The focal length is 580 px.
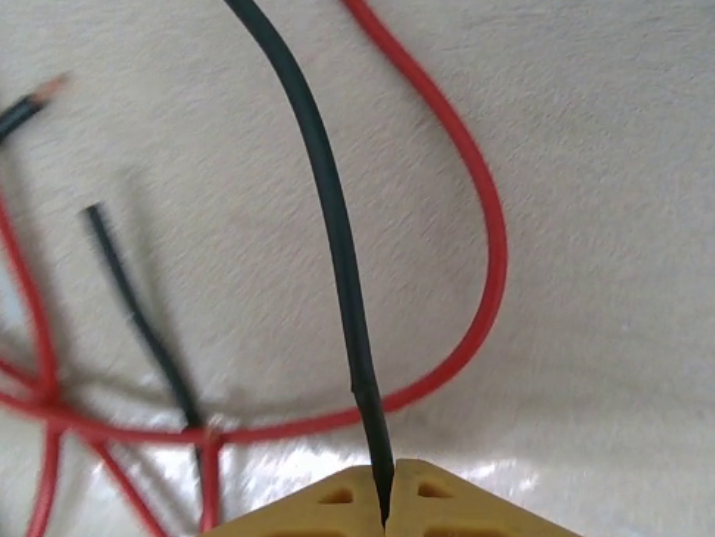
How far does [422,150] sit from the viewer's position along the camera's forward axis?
0.101 metres

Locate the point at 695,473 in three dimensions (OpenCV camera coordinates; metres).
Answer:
(0.066, 0.040, 0.108)

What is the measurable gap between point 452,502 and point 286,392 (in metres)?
0.044

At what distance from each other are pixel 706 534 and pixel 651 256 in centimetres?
5.8

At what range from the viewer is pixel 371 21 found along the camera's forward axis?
9.7 centimetres

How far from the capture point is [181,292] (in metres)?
0.109

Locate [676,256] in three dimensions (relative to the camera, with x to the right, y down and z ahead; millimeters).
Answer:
(57, -2, 101)

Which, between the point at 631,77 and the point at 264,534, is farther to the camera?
the point at 631,77

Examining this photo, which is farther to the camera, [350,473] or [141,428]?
[141,428]

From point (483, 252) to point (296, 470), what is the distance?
0.184 feet

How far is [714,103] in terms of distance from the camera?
96 mm

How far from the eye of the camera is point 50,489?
0.375 feet

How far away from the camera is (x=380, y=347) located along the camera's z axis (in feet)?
0.355

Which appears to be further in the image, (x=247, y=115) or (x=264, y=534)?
(x=247, y=115)

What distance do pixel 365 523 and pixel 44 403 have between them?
73 mm

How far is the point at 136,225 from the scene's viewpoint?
10.8cm

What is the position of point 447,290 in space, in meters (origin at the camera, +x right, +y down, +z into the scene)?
(0.017, 0.004, 0.105)

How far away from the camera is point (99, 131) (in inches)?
4.14

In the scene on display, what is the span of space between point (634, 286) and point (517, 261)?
0.072ft

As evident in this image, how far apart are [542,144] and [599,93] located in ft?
0.042

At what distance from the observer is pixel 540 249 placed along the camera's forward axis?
4.04 inches
